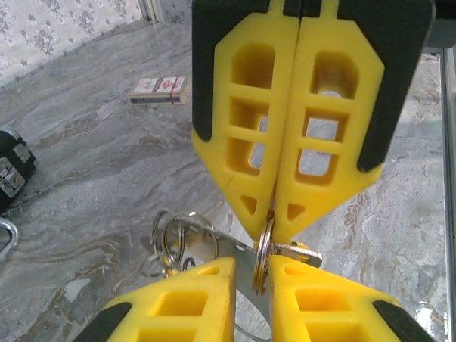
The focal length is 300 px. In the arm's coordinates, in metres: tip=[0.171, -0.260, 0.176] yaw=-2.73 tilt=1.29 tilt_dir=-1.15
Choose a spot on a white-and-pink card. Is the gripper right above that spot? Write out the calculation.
White-and-pink card: pixel (157, 88)
Where the gripper would land: below the image
Gap right in the image: about -0.150 m
Gap up in the image: about 0.376 m
Image right, in the arm's axes = (cos(yaw), sin(yaw)) = (cos(-2.73), sin(-2.73)) = (-0.916, -0.400)
Image up, in the arm's axes = (-sin(yaw), cos(yaw)) = (0.400, -0.916)
Move = gap right * image right + gap up * image up = -0.150 * (-0.916, -0.400) + 0.376 * (0.400, -0.916) = (0.288, -0.284) m
New position = tip + move = (0.171, -0.260) + (0.288, -0.284) = (0.459, -0.544) m
Distance to move = sqrt(0.288^2 + (-0.284)^2) = 0.404 m
Lined up (within 0.02 m)? 0.404 >= 0.02, so no
